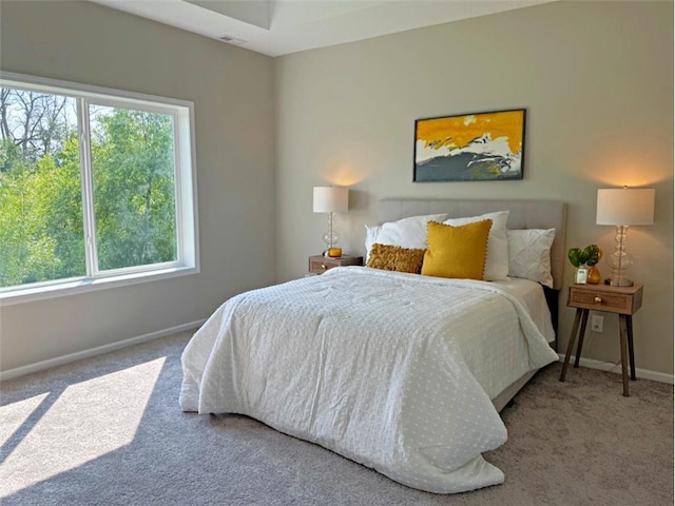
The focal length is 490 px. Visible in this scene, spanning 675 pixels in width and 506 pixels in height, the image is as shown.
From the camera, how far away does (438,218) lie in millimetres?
3822

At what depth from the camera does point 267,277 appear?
527 centimetres

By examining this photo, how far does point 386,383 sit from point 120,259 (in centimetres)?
280

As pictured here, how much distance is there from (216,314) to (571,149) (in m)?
2.72

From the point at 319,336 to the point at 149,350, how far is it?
2055 mm

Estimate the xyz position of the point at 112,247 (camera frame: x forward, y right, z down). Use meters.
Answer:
(3.97, -1.84, -0.05)

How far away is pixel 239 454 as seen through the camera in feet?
7.72

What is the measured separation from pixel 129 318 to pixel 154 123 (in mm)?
1674

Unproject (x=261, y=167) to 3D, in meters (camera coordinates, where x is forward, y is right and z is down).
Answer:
(5.05, -0.79, -0.89)

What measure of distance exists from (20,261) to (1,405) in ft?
3.38

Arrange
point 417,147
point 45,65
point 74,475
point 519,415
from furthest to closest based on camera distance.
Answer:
point 417,147, point 45,65, point 519,415, point 74,475

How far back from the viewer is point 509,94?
3711 mm

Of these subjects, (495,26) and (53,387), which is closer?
(53,387)

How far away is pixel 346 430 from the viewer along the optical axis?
2270 mm

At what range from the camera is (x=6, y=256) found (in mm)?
3355

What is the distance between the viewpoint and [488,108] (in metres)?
3.81

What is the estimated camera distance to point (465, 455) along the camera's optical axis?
210cm

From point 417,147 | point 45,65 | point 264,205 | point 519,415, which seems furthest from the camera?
point 264,205

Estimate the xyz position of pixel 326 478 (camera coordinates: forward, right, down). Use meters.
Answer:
(2.16, -0.05, 1.00)

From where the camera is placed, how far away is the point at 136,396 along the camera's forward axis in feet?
9.84

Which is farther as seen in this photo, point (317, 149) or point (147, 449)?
point (317, 149)

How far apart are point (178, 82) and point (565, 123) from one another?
314 centimetres

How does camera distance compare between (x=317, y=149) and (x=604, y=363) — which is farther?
(x=317, y=149)
